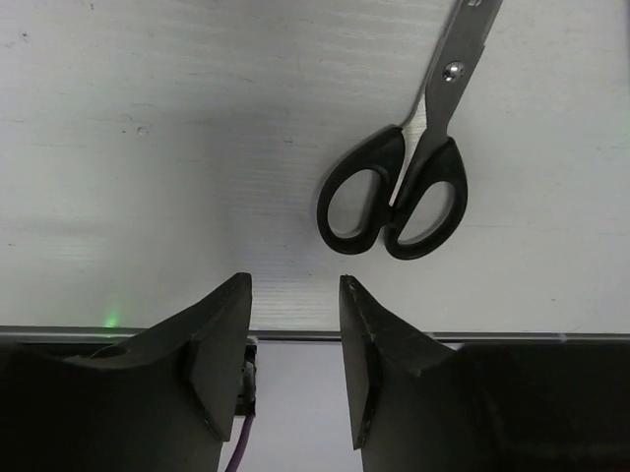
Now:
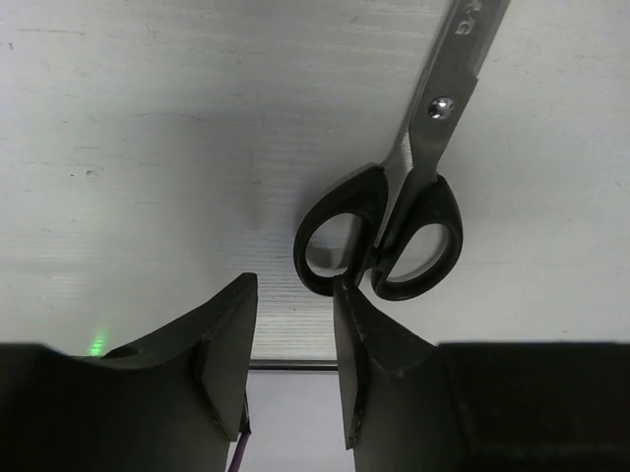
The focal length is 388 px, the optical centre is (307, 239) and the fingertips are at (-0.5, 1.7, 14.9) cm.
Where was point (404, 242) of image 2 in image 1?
[416, 199]
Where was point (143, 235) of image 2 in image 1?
[178, 195]
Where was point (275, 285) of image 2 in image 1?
[295, 247]
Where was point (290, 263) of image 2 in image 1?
[313, 224]
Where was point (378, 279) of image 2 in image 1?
[391, 238]
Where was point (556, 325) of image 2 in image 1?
[546, 293]
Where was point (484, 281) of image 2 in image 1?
[484, 244]
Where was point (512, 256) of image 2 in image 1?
[508, 218]
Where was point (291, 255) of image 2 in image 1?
[314, 215]
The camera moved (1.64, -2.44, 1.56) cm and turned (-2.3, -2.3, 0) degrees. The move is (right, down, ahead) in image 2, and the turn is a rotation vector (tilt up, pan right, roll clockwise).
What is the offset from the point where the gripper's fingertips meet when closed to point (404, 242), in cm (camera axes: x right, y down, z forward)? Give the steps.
Match in image 1: (416, 199)
Lens distortion: small
Corrected for the turn = (416, 199) rotated by (2.3, 2.3, 0) degrees = (434, 183)
Parallax in y = 183 - 242 = -59 px
Pixels from centre = 183 - 239 = -56 px
Depth = (focal length * move down - pixels from centre * move ahead) / parallax = (388 * (-2.44) - (-56) * 1.56) / (-59) = (-946.72 - (-87.36)) / (-59) = -859.36 / (-59) = 14.6 cm
Right of the camera = (x - centre x) * depth / focal length = (404 - 307) * 14.6 / 388 = 3.6 cm
Down from the camera = (y - centre y) * depth / focal length = (242 - 239) * 14.6 / 388 = 0.1 cm
Offset = (right, down, depth) - fingertips = (3.6, 0.1, 14.6) - (-0.5, 1.7, 14.9) = (4.1, -1.6, -0.3) cm
Is that point where the fingertips would close? maybe
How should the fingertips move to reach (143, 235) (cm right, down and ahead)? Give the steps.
Match in image 1: (178, 195)
Lens distortion: small
Corrected for the turn = (178, 195) rotated by (2.3, 2.3, 0) degrees = (194, 180)
Parallax in y = 180 - 235 = -55 px
Pixels from centre = 180 - 239 = -59 px
Depth = (focal length * move down - pixels from centre * move ahead) / parallax = (388 * (-2.44) - (-59) * 1.56) / (-55) = (-946.72 - (-92.04)) / (-55) = -854.68 / (-55) = 15.5 cm
Right of the camera = (x - centre x) * depth / focal length = (143 - 307) * 15.5 / 388 = -6.6 cm
Down from the camera = (y - centre y) * depth / focal length = (235 - 239) * 15.5 / 388 = -0.2 cm
Offset = (right, down, depth) - fingertips = (-6.6, -0.2, 15.5) - (-0.5, 1.7, 14.9) = (-6.1, -1.9, 0.6) cm
Is that point where the fingertips would close? no
